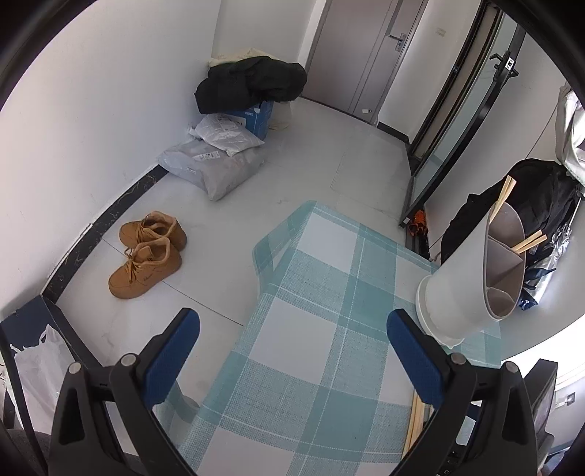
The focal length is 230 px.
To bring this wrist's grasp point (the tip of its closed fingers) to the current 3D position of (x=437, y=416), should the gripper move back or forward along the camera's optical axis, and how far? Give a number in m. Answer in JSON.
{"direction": "back", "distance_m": 0.089}

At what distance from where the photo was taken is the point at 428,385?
0.062 meters

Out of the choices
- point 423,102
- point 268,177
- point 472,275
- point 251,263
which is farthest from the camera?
point 423,102

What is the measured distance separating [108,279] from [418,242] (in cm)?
126.2

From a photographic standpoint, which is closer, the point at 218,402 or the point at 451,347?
the point at 218,402

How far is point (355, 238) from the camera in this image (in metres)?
0.318

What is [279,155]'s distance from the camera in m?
1.161

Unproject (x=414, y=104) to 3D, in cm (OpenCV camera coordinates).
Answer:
(118.6, -141.5, 161.8)

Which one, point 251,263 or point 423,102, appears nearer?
point 251,263

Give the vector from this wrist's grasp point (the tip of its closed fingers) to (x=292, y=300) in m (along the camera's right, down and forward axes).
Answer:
(0.001, 0.020, 0.107)

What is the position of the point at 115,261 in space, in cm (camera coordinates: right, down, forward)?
(-61.2, 4.0, 60.3)

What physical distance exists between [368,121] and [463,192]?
1632 mm

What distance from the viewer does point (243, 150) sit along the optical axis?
35.51 inches

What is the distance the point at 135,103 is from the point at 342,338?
0.898 meters

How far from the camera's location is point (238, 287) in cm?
68.2

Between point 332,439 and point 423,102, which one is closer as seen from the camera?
point 332,439

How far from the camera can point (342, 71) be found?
1660 mm

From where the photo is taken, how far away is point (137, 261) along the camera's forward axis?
0.544 metres

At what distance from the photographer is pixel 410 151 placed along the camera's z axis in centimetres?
173.6

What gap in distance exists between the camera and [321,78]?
1780 mm

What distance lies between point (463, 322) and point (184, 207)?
90.6cm

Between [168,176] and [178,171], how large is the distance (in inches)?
4.12

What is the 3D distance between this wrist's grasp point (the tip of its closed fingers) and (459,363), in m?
0.096

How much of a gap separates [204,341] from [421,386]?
0.611m

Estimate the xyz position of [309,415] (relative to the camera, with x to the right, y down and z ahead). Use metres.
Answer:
(0.016, 0.156, 0.170)

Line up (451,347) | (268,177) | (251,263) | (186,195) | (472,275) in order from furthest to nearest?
(268,177)
(186,195)
(251,263)
(451,347)
(472,275)

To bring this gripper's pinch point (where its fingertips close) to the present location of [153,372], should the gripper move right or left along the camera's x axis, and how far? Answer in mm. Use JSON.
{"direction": "left", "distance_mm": 49}
